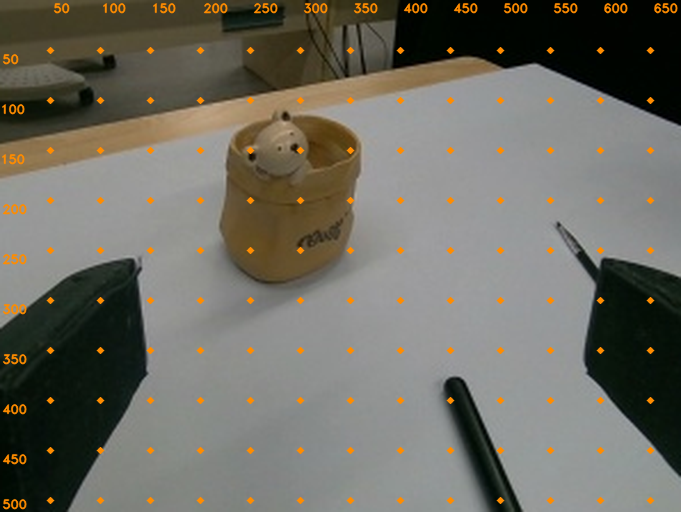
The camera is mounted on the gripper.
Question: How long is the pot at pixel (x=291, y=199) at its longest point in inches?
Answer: 4.1 inches.

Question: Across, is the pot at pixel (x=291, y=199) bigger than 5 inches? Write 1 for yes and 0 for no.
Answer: 0

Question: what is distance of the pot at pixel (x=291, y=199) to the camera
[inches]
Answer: 10.6 inches.

